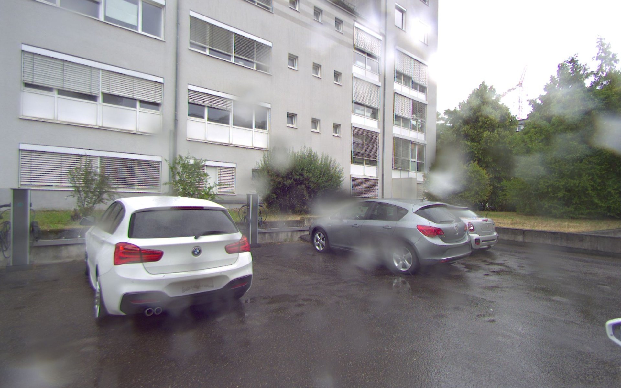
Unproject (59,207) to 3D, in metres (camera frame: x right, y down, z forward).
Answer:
(-8.64, 0.37, 10.85)

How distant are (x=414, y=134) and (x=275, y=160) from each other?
16757 millimetres

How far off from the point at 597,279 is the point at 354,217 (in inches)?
254

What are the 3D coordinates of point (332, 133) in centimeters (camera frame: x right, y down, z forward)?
(119, -368, 1928)

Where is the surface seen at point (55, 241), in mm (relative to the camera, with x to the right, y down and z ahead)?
(-5293, 890, 6542)

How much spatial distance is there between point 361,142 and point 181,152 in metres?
11.7

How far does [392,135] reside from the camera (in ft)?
75.4

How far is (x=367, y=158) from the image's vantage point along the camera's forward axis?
22.5 meters

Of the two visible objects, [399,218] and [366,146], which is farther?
[366,146]

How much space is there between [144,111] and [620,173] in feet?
69.6

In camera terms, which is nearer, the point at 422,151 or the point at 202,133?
the point at 202,133

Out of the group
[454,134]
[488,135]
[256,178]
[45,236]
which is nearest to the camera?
[45,236]

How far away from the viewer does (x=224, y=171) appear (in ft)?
48.6

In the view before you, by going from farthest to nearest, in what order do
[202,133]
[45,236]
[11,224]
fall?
[202,133] → [45,236] → [11,224]

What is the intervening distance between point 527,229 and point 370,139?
1358cm

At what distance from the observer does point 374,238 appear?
697 cm

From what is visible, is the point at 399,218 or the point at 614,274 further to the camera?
the point at 614,274

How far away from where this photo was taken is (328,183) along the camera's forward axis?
476 inches

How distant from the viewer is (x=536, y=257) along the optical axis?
8.84 m

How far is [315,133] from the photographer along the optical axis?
60.1 ft

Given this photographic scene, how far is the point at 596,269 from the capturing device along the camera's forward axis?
686 cm

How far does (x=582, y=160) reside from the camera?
1490 centimetres

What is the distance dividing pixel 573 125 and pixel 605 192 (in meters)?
3.59
